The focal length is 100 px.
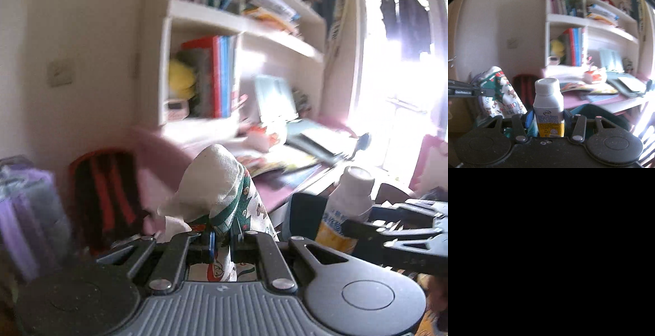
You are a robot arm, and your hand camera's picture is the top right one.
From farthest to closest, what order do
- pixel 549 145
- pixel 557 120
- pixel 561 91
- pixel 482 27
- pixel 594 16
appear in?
pixel 482 27
pixel 594 16
pixel 561 91
pixel 557 120
pixel 549 145

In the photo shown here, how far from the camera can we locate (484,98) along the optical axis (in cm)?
17.3

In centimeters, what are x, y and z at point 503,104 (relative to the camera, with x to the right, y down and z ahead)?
(-10.8, 3.9, 20.6)

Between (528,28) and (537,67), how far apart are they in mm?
371

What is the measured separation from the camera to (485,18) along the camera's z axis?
619 millimetres

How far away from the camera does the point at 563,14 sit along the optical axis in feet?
1.809

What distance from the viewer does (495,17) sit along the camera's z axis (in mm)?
640

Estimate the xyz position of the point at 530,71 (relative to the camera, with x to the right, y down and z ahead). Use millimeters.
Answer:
(-173, -151, 868)

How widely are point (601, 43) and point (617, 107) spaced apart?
0.710 m

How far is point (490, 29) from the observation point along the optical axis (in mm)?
676

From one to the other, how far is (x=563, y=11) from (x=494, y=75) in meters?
0.677

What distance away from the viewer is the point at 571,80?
1.814 ft

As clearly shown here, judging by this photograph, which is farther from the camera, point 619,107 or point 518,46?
point 518,46

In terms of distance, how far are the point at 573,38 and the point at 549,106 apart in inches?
24.69

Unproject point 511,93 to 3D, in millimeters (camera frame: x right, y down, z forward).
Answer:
(-88, 12, 211)

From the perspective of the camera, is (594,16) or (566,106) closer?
(566,106)

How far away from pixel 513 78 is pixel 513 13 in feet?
2.099

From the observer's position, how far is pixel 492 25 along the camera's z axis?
26.22 inches

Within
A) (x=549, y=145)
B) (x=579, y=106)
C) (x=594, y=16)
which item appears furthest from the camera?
(x=594, y=16)

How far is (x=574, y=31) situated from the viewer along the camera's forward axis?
22.72 inches

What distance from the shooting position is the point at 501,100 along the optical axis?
0.203 metres

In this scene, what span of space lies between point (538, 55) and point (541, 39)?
150 millimetres

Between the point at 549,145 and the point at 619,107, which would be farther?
the point at 619,107
